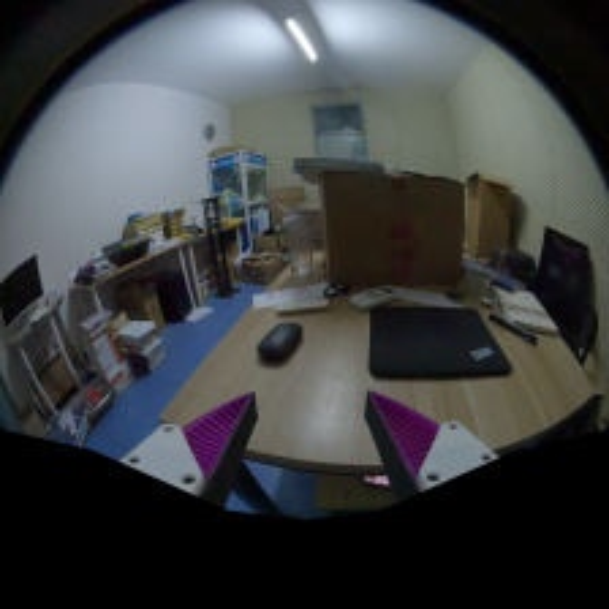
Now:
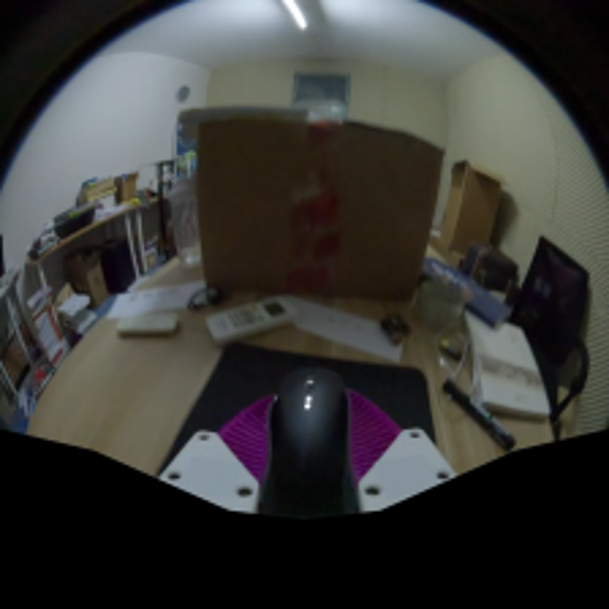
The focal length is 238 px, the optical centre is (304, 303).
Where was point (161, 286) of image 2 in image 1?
[291, 288]
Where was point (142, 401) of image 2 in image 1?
[332, 340]
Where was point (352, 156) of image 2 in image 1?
[417, 196]
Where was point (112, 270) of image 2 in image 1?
[169, 300]
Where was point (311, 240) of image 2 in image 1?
[400, 249]
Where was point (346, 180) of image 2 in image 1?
[416, 211]
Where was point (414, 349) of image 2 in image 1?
[468, 303]
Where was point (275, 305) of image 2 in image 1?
[386, 289]
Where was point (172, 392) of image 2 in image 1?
[350, 333]
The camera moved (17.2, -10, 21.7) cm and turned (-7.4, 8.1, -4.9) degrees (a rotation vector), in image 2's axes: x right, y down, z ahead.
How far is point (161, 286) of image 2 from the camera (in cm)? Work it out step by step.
Same point in image 1: (291, 288)
Lens distortion: too large to triangulate
Depth by eye ≈ 43.2 cm
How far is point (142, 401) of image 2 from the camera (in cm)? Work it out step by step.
Same point in image 1: (332, 340)
Lens distortion: too large to triangulate
Depth by eye ≈ 20.9 cm
